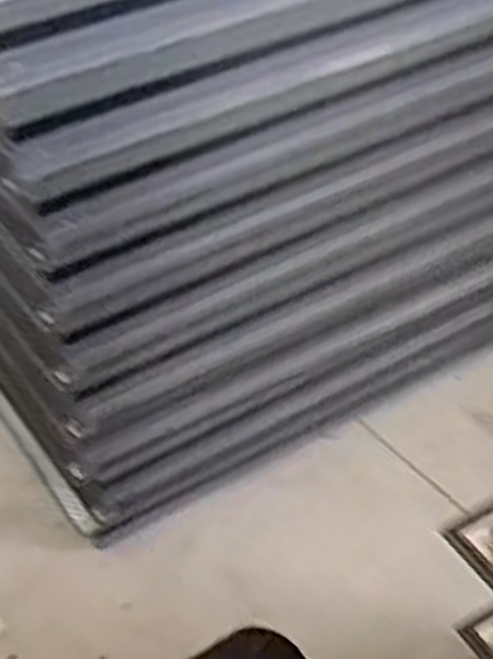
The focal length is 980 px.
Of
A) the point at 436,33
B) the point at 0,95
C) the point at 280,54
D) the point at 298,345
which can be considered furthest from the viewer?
the point at 298,345

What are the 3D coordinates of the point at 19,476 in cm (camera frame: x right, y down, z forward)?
(-29.6, 19.4, 128.4)

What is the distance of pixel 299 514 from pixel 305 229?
1.269ft

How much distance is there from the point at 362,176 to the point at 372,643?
0.607m

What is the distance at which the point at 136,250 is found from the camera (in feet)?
3.422

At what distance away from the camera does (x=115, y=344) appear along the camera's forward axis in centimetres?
108.8

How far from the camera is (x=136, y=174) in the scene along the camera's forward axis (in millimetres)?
993

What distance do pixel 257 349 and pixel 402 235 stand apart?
0.244 meters

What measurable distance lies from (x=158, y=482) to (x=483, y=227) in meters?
0.571

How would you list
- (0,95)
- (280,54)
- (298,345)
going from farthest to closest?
(298,345) → (280,54) → (0,95)

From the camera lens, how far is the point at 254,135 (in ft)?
3.487

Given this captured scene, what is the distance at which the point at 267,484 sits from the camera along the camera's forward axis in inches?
52.47

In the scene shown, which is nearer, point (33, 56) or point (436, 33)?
point (33, 56)

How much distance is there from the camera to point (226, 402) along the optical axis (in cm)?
125.2

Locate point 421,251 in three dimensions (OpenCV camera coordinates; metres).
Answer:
(0.235, -0.100, 1.332)

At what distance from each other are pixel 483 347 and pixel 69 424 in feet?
2.336

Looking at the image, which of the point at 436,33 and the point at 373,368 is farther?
the point at 373,368

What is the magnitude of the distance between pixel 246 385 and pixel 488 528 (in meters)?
0.781

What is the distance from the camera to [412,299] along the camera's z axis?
1369mm

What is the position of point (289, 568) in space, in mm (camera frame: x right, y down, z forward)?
(57, 319, 1281)

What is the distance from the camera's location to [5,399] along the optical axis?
4.416 feet

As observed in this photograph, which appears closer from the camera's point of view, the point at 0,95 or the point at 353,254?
the point at 0,95

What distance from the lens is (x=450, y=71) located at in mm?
1198
